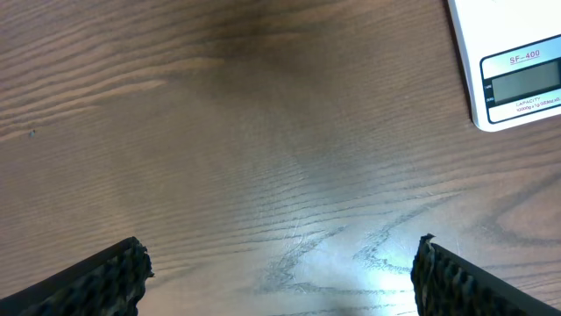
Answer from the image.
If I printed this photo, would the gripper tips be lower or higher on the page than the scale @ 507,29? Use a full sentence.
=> In the photo, the gripper tips appear lower than the scale @ 507,29.
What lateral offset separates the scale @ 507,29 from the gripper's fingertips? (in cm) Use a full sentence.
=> The horizontal offset in the image from the tool tip to the scale @ 507,29 is 17.5 cm to the right.
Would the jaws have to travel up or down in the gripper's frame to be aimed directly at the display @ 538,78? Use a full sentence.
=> In the gripper's own frame, pointing straight at the display @ 538,78 requires the gripper to move up.
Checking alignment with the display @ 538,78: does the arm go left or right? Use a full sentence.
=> Compared with the jaws, the display @ 538,78 is off to the right.
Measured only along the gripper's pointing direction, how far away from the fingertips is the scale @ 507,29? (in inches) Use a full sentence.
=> The along-axis distance from the fingertips to the scale @ 507,29 works out to 6.7 in.
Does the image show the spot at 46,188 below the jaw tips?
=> No.
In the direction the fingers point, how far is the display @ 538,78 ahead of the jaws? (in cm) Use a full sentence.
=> The forward distance from the fingertips along the gripper's axis to the display @ 538,78 is 16.0 cm.
